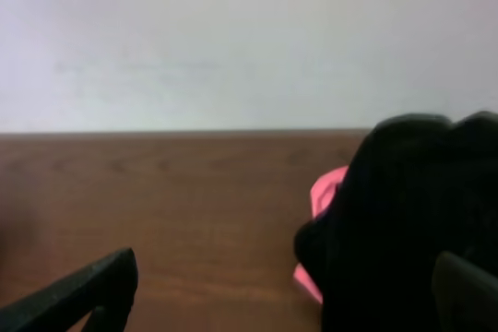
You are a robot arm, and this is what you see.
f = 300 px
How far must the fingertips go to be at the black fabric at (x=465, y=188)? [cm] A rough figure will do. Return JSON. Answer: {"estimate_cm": 26}
